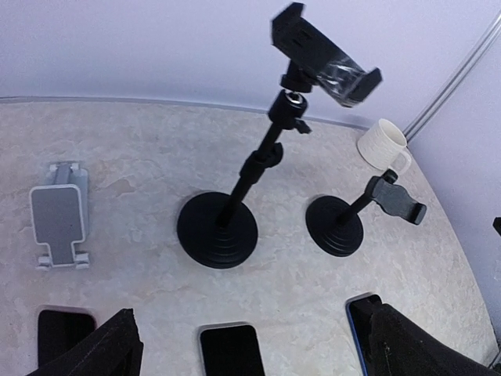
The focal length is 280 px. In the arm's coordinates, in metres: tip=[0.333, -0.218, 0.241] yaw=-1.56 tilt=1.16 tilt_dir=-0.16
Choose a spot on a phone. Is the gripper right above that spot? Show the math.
Phone: at (230, 348)
Spot straight below the gripper: (181, 356)
Offset right in the image ≈ 0.055 m
Offset up in the image ≈ 0.014 m
Image right, in the arm's axes = (cos(yaw), sin(yaw)) = (cos(-1.56), sin(-1.56)) = (0.011, -1.000)
Image up, in the arm's axes = (-sin(yaw), cos(yaw)) = (1.000, 0.011)
Move = offset right × image right + offset up × image up = 0.055 × (0.011, -1.000) + 0.014 × (1.000, 0.011) = (0.015, -0.055) m
Target = tip + move = (0.333, -0.218) + (0.015, -0.055) = (0.348, -0.273) m
Length of the move = √(0.015² + (-0.055)²) = 0.057 m
Lined up (within 0.02 m)? 0.057 ≥ 0.02, so no
